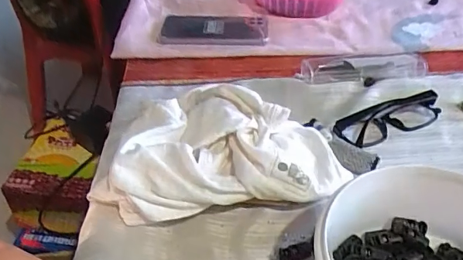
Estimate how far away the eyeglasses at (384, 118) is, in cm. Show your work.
Edges: (334, 132), (437, 94)
Physical size ≈ 12.4 cm
Size in pixels = sqrt((437 - 334)^2 + (132 - 94)^2) = 110 px
Focal length ≈ 440 px
Depth = focal length * physical size / size in pixels = 440 * 12.4 / 110 = 49.6 cm
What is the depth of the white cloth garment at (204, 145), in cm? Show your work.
Edges: (87, 193), (337, 158)
Physical size ≈ 25.5 cm
Size in pixels = sqrt((337 - 87)^2 + (193 - 158)^2) = 252 px
Depth = focal length * physical size / size in pixels = 440 * 25.5 / 252 = 44.5 cm
